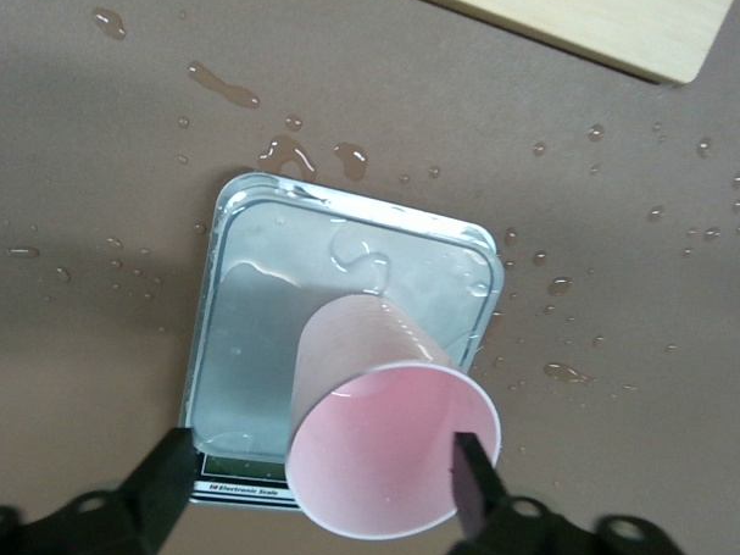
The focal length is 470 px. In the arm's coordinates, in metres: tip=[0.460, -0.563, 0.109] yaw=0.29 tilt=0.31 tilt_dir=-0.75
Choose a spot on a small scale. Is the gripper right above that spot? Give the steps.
Small scale: pixel (263, 338)
Spot straight below the gripper: (302, 321)
Error right in the image ≈ -0.021 m
Error up in the image ≈ 0.009 m (measured parallel to the ground, though from here the point appears below the landing spot)
Image right, in the arm's axes = (cos(yaw), sin(yaw)) = (cos(0.29), sin(0.29)) = (0.958, 0.286)
Image up, in the arm's axes = (-sin(yaw), cos(yaw)) = (-0.286, 0.958)
Move = error right × image right + error up × image up = -0.021 × (0.958, 0.286) + 0.009 × (-0.286, 0.958) = (-0.023, 0.003) m
New position = tip + move = (0.460, -0.563) + (-0.023, 0.003) = (0.437, -0.560) m
Length of the move = √((-0.023)² + 0.003²) = 0.023 m
Lined up (within 0.02 m)? 0.023 ≥ 0.02, so no
